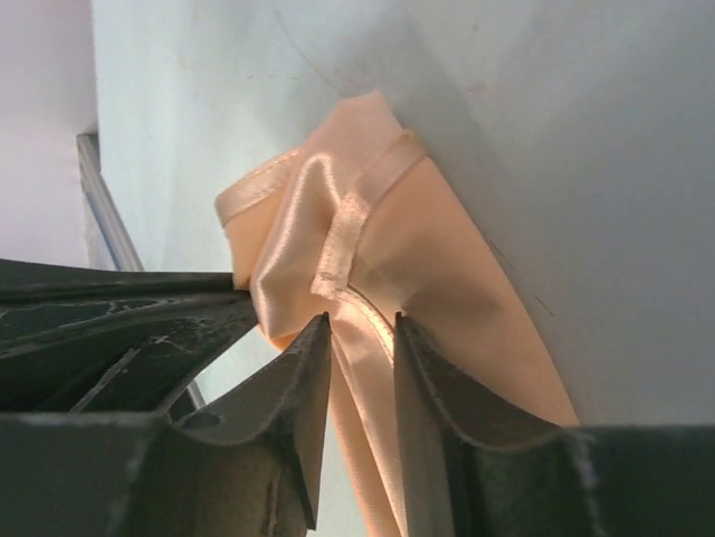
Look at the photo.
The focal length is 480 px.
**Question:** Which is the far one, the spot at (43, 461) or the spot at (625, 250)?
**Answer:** the spot at (625, 250)

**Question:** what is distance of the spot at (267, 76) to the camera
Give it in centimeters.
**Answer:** ~19.3 centimetres

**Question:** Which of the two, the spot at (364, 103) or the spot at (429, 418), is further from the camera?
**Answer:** the spot at (364, 103)

